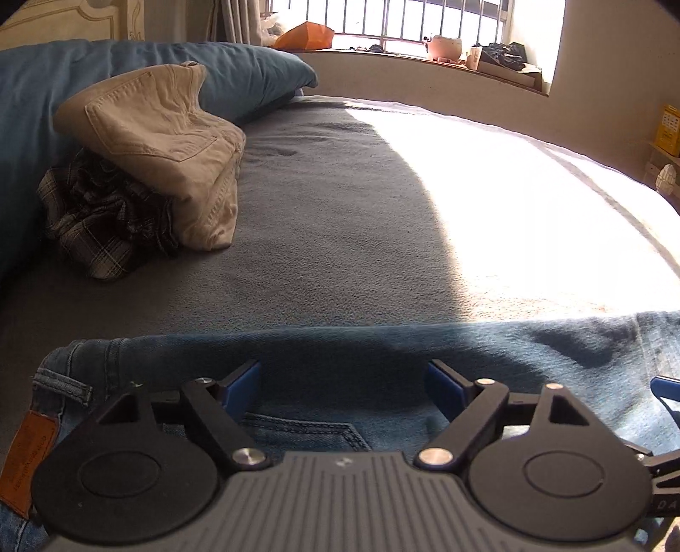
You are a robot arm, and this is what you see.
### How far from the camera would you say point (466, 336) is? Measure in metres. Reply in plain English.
The depth of point (466, 336) is 0.171 m.

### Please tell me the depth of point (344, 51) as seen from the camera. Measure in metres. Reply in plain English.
Along the camera's viewing axis, point (344, 51) is 1.118 m out.

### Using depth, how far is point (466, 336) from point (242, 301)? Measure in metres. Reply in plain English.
The estimated distance from point (242, 301) to point (466, 336) is 0.149 m.

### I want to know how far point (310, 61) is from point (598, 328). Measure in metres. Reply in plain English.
Measured in 3D, the distance from point (310, 61) to point (598, 328) is 1.468 m.

